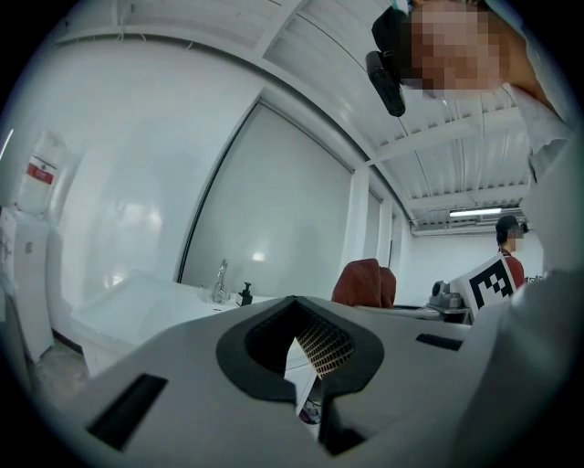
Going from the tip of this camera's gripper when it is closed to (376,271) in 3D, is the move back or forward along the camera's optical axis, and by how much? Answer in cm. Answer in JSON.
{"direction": "forward", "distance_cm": 5.2}

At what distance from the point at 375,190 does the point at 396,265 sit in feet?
6.118

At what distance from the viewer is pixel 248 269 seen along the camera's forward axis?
3.349 ft

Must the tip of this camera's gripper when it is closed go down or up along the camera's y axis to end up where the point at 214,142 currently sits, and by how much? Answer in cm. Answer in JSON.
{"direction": "up", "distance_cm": 67.3}

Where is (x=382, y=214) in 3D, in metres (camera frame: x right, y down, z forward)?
(1.886, -0.380, 2.600)

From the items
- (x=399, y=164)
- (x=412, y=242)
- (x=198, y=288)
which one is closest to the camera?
(x=198, y=288)

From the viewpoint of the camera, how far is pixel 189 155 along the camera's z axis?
2.240ft

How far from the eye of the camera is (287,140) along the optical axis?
133.0cm

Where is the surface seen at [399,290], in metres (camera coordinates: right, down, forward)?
(2.621, 1.433, 2.774)

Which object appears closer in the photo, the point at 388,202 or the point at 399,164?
the point at 399,164

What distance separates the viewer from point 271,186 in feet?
3.883

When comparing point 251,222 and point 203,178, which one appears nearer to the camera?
point 203,178

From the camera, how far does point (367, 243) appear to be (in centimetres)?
222.1

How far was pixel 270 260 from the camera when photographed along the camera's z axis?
1.130 meters

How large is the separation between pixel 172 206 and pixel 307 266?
1.213 m

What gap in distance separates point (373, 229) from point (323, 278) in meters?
1.619

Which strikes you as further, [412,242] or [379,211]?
[412,242]

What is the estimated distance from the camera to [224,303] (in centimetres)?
68.9

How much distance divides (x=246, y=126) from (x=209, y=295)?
1412 millimetres

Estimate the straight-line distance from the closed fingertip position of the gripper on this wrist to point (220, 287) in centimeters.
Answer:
76.7

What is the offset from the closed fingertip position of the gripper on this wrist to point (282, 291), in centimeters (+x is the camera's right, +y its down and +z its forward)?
(-10.4, 47.0, 105.9)

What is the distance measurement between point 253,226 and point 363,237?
1.484 metres

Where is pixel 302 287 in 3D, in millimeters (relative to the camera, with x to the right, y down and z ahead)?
(91, 542, 1297)

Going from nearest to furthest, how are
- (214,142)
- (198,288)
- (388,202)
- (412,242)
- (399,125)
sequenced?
(198,288) < (214,142) < (399,125) < (388,202) < (412,242)

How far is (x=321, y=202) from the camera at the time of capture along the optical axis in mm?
1538

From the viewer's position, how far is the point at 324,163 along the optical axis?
1.641 metres

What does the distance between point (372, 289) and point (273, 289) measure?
3.580 ft
